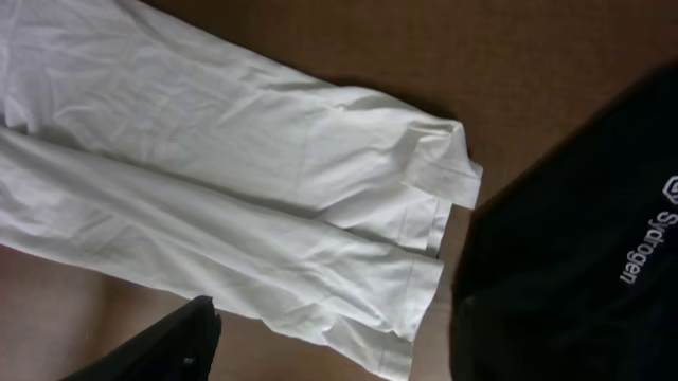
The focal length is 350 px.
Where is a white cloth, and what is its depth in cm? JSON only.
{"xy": [225, 179], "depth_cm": 33.3}
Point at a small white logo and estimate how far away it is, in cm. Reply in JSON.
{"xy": [672, 185], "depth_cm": 26.1}
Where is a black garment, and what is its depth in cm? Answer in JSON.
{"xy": [566, 285], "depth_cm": 27.8}
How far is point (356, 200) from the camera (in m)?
0.311
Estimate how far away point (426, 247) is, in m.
0.303
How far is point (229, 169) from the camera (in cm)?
33.1
